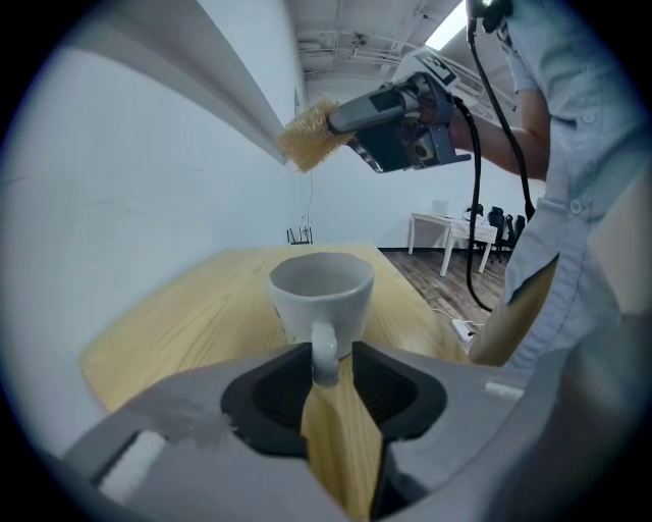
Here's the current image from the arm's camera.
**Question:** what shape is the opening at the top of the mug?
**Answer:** it's round, looking like an oval from this angle.

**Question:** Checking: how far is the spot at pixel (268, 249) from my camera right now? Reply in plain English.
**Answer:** The spot at pixel (268, 249) sits 55.0 centimeters from the camera.

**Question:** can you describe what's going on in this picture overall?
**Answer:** a gripper's dark jaws are around the handle of a white mug at a light wood table, seen through a fisheye lens. a person in a light blue shirt stands on the right, near a second handheld gripper that has a tan, spongy-looking thing at its tip. behind them is a white-walled room with a white table and some dark chairs.

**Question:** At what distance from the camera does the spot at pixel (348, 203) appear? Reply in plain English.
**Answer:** From the look of it, the spot at pixel (348, 203) is 234.1 centimeters from the camera.

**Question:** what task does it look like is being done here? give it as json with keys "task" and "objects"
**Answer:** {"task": "seems to be cleaning a mug using two grippers", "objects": ["white mug", "tan spongy scrubber"]}

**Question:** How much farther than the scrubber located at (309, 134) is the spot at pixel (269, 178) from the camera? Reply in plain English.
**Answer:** The depth of the spot at pixel (269, 178) exceeds that of the scrubber located at (309, 134) by 104.3 centimeters.

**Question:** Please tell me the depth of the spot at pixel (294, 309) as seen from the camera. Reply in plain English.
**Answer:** The spot at pixel (294, 309) has a depth from the camera of 11.1 centimeters.

